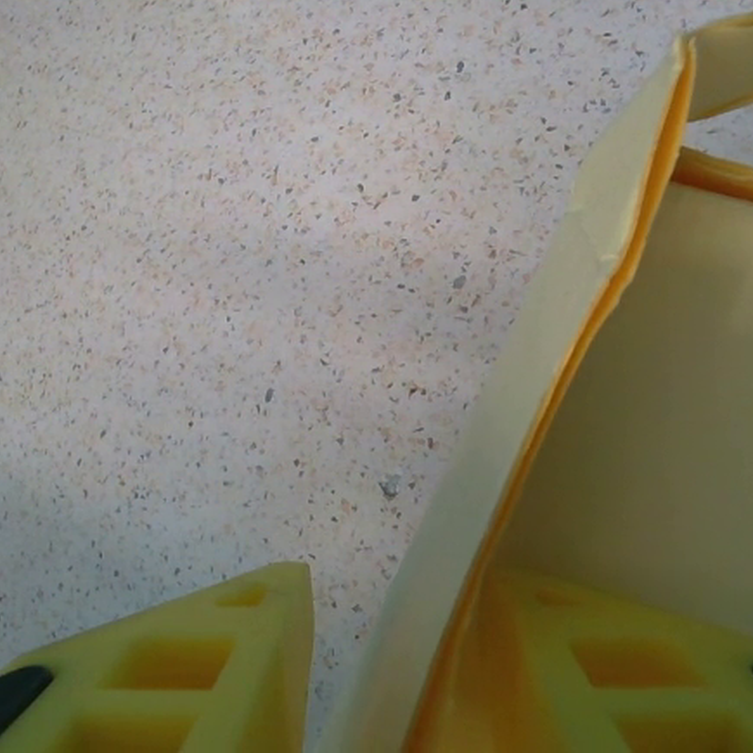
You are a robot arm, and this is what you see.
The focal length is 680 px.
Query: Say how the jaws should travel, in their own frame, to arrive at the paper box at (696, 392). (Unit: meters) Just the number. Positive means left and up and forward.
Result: (-0.04, 0.03, 0.01)
